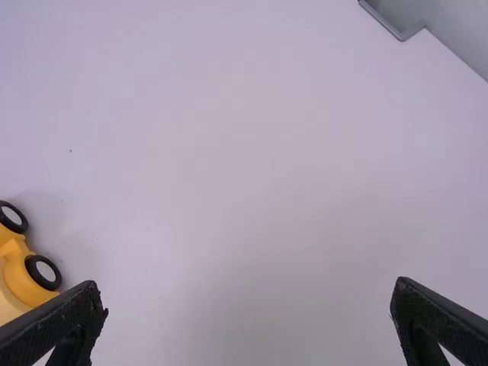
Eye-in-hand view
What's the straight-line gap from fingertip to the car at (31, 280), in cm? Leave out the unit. 15.8
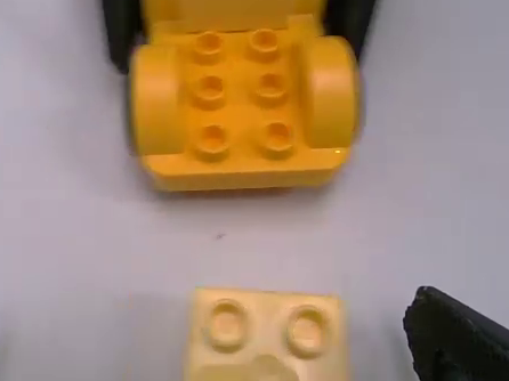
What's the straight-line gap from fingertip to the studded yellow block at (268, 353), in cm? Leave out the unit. 1.7
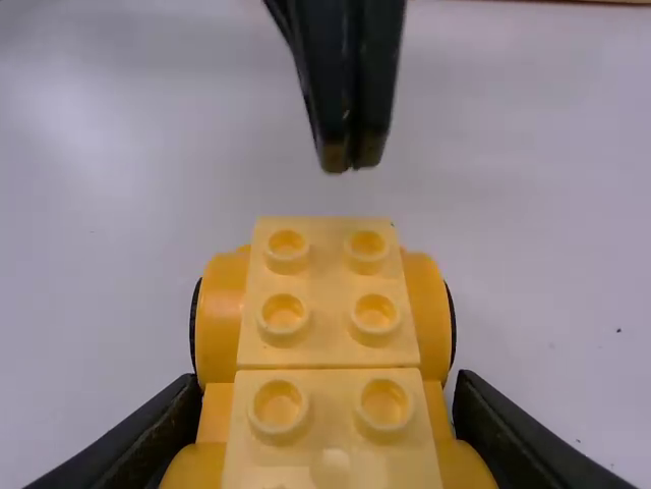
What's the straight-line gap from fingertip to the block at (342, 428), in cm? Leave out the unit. 3.2
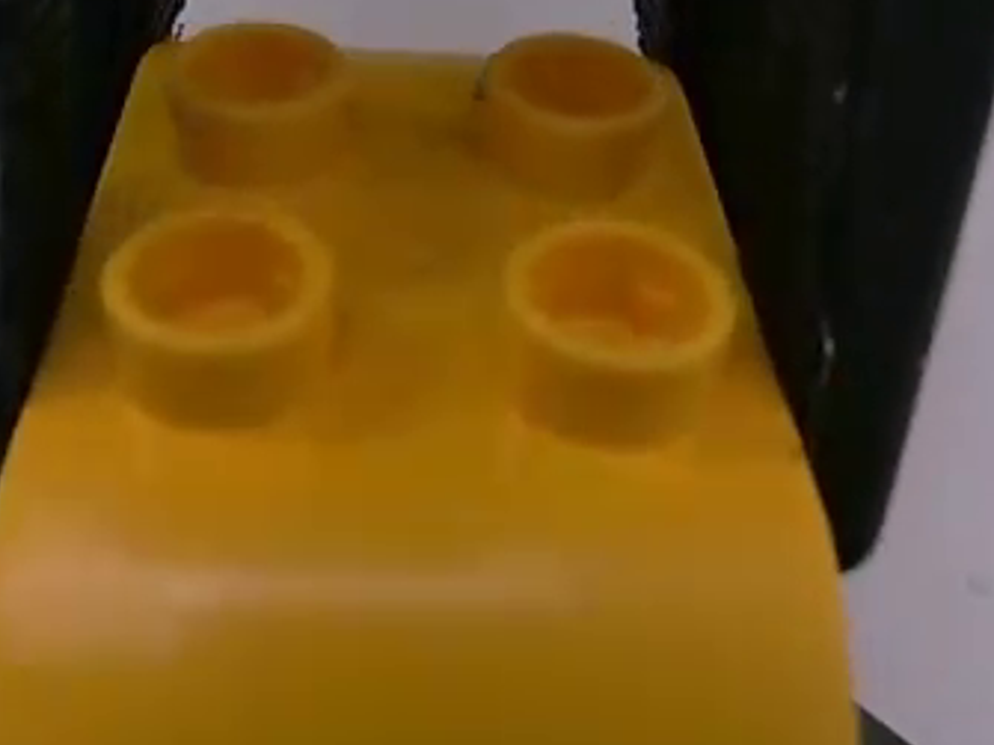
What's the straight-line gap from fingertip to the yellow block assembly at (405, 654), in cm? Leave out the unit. 5.3
